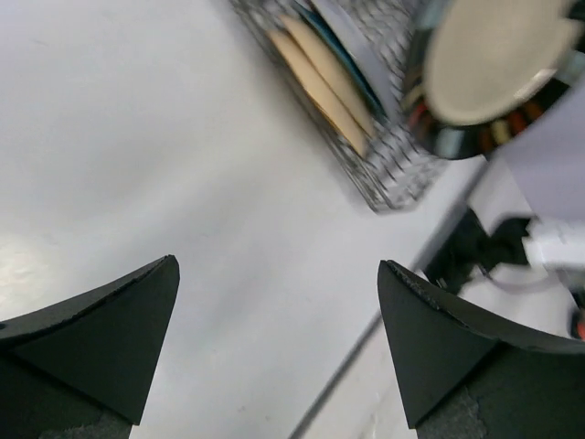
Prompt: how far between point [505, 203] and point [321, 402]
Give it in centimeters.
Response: 61.2 centimeters

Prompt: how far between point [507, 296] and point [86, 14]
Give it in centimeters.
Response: 89.4 centimeters

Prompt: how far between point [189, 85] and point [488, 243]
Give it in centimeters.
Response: 52.1 centimeters

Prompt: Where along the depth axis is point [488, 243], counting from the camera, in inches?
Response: 23.2 inches

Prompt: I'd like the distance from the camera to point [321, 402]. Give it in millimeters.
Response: 505 millimeters

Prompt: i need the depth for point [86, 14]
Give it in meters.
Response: 0.401 meters

